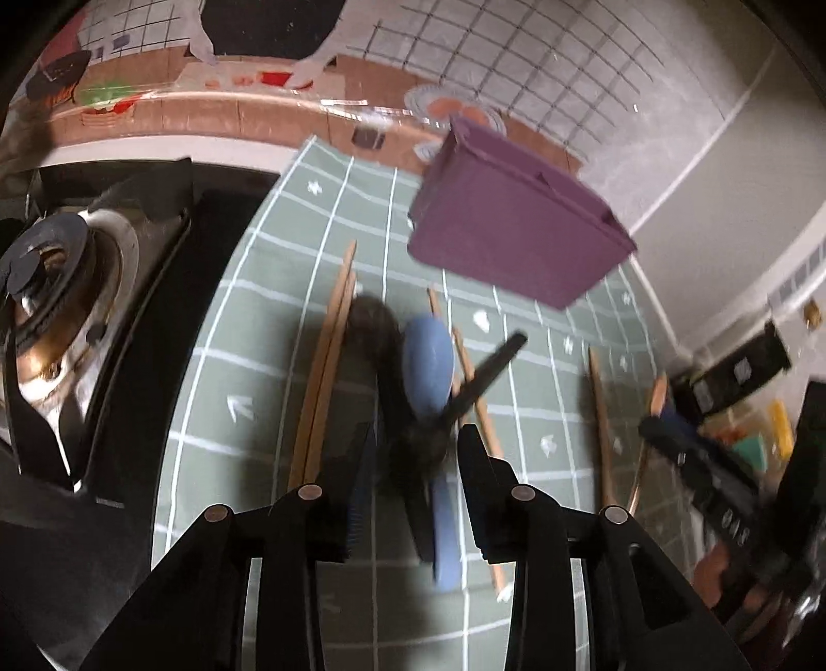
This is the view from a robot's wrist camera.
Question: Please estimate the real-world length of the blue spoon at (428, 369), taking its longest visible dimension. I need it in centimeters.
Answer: 6.2 cm.

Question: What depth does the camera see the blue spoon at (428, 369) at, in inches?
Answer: 7.1 in.

